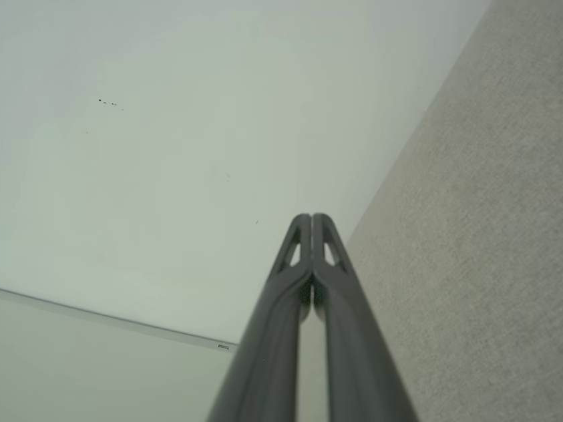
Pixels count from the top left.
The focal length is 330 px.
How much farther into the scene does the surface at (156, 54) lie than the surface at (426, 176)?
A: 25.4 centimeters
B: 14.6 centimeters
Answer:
A: 25.4 centimeters
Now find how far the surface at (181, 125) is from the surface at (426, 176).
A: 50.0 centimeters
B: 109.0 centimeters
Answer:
A: 50.0 centimeters
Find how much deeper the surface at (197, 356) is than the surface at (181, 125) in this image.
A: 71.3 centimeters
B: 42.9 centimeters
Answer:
B: 42.9 centimeters
